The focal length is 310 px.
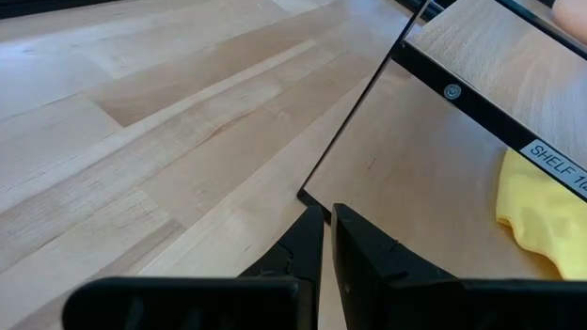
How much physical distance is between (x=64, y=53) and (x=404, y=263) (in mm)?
312

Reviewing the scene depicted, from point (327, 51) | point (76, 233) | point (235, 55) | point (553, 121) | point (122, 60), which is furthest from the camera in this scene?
point (327, 51)

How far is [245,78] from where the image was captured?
1.055 feet

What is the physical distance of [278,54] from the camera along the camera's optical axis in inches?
14.59

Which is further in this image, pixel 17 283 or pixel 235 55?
pixel 235 55

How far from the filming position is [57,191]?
190mm

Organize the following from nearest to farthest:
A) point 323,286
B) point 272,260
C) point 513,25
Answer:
point 272,260
point 323,286
point 513,25

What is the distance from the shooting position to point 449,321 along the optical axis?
35 mm

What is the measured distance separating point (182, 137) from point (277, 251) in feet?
0.665

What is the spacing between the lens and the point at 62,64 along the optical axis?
0.815 ft

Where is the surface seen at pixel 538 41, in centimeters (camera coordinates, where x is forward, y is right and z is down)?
(23.0, 18.8, -9.4)

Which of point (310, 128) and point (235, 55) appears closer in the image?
point (310, 128)

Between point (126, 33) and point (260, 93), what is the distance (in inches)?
5.55

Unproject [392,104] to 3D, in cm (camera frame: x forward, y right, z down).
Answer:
(39.3, 12.8, -7.8)

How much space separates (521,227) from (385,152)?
17.2 cm

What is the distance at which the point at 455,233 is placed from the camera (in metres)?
0.294

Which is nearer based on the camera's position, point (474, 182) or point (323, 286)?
point (323, 286)

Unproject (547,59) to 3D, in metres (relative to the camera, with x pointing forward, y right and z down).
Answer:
(0.209, 0.177, -0.073)

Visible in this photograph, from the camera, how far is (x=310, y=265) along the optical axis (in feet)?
0.207

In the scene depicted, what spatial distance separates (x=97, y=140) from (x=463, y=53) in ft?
0.802

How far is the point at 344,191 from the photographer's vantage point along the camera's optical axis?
0.275 m

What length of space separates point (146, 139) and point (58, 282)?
4.36 inches

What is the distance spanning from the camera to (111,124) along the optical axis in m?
0.232
